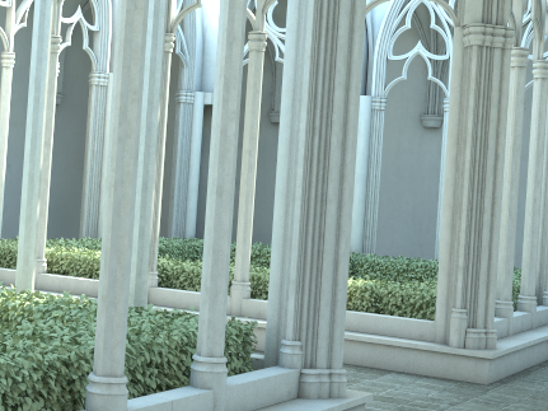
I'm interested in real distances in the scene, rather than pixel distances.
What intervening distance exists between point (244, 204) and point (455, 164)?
9.21 feet

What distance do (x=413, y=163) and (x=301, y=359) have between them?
18.4 metres

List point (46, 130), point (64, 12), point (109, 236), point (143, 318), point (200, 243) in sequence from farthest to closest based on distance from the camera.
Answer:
point (64, 12) > point (200, 243) > point (46, 130) > point (143, 318) > point (109, 236)

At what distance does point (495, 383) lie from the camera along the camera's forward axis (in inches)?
520

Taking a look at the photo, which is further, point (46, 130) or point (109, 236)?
point (46, 130)

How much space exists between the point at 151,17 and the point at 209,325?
339 cm

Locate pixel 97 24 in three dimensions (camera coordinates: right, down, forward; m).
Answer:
(-3.32, -3.41, 20.97)

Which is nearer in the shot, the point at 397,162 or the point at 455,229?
the point at 455,229

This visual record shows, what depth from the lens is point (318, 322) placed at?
9196mm

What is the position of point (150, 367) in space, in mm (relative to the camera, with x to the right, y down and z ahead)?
(-892, 1168, 8141)

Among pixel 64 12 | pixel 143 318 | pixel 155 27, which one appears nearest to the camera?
pixel 143 318

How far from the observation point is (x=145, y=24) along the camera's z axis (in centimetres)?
670

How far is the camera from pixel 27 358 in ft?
21.8

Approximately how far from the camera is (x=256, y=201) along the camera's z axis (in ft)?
94.6

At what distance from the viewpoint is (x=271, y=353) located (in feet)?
30.8

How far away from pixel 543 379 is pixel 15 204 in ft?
49.4

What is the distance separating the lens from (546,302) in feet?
57.2

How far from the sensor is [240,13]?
783 centimetres

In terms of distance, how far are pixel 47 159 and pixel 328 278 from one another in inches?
315

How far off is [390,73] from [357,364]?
1468 centimetres

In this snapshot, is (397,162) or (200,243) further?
(397,162)

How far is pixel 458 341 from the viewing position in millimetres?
13235

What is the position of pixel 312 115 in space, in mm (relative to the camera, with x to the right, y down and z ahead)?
(298, -722, 9100)
